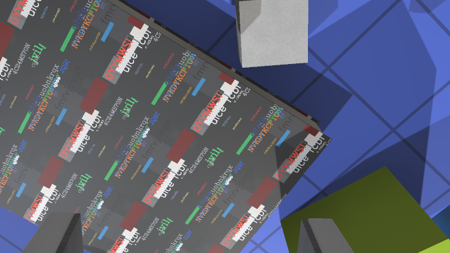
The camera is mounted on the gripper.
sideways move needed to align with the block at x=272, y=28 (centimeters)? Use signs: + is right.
3.8
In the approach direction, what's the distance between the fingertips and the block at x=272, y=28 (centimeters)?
7.5
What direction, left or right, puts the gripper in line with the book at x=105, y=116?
left
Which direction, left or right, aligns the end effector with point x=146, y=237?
left
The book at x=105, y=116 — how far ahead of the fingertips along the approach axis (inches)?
3.3
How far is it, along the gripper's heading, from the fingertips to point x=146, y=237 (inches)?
3.3
